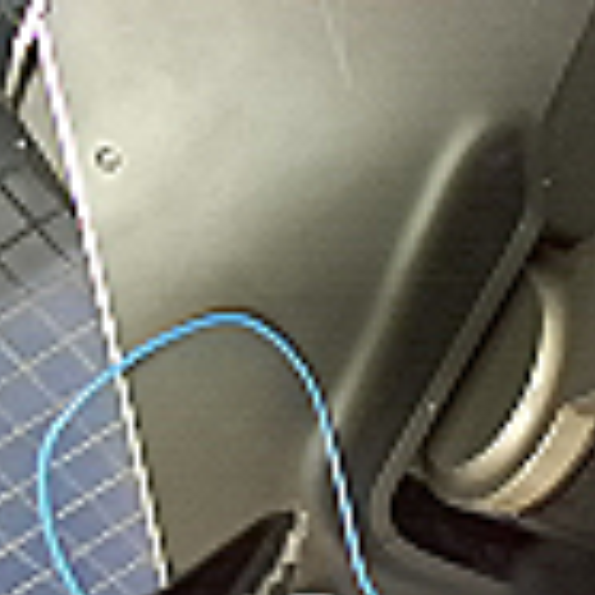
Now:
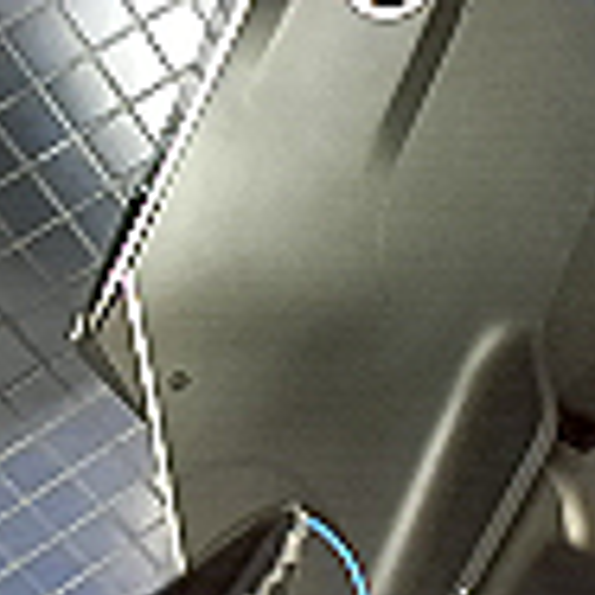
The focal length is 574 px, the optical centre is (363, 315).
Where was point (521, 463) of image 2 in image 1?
[498, 262]
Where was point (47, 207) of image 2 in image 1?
hidden
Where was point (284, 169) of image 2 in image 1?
out of view
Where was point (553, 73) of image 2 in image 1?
out of view
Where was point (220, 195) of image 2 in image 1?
out of view
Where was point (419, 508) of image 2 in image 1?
[386, 324]
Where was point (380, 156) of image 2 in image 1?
out of view
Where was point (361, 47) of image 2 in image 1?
out of view
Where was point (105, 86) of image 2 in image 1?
out of view
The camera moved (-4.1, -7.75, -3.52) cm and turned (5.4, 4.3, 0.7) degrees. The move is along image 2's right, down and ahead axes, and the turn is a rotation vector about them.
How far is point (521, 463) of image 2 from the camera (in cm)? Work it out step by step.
Match in image 1: (498, 262)
Lens distortion: small
Corrected for the turn = (498, 262) rotated by (-5.4, -4.3, -0.7) degrees = (452, 315)
Shift in y = 315 − 463 = -148 px
Pixels from centre = 315 − 315 = 0 px
Depth = (focal length × move down − pixels from centre × move ahead) / shift = (574 × (-7.75) − 0 × (-3.52)) / (-148) = (-4448.5 − 0) / (-148) = -4448.5 / (-148) = 30.1 cm
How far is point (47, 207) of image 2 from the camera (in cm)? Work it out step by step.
Match in image 1: hidden, so can't triangulate
Depth ≈ 53.1 cm
